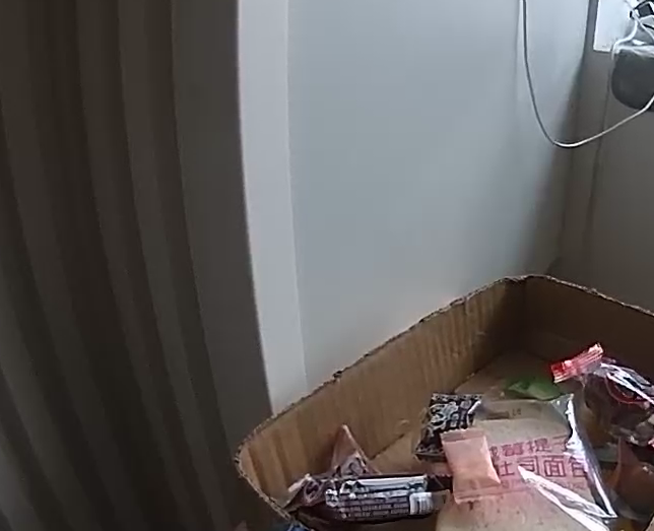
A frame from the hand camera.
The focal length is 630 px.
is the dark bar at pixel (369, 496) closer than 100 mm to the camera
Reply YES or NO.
NO

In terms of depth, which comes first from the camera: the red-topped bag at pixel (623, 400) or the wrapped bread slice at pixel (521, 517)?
That's the wrapped bread slice.

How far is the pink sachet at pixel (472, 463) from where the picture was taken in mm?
Its depth is about 273 mm.

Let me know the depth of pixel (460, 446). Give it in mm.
It's about 286 mm away.

